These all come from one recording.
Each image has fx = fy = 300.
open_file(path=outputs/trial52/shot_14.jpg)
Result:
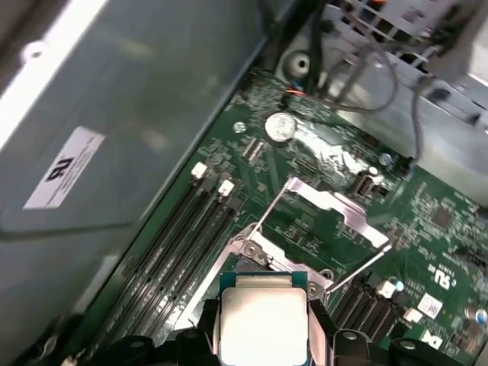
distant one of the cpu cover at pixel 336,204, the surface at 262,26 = the surface at 262,26
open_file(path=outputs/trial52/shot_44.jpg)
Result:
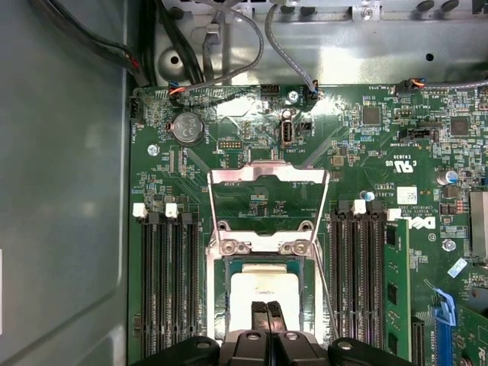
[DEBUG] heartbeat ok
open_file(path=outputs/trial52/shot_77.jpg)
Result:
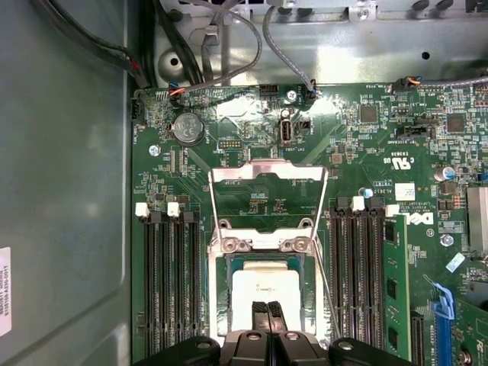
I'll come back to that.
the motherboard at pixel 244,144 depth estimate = 206 mm
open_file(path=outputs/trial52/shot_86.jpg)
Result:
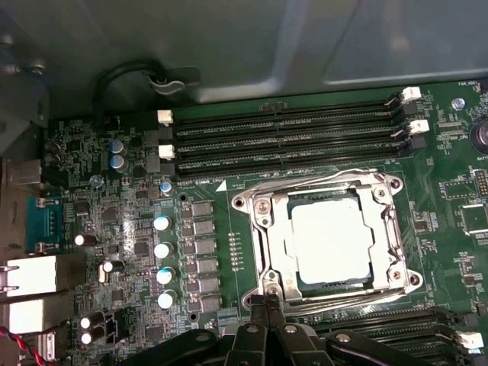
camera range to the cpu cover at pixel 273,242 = 167 mm
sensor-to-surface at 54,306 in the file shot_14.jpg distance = 162 mm
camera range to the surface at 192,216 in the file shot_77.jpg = 186 mm
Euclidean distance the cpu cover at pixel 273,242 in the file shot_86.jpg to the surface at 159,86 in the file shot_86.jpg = 105 mm
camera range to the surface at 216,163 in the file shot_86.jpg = 179 mm
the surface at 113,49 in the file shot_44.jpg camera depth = 172 mm
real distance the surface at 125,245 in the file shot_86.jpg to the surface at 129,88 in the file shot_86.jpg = 87 mm
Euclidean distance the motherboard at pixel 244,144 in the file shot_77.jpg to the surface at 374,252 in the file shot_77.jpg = 111 mm
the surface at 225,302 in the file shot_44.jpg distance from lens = 197 mm
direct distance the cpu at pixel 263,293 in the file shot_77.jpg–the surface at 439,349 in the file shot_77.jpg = 119 mm
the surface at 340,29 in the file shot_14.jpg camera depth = 223 mm
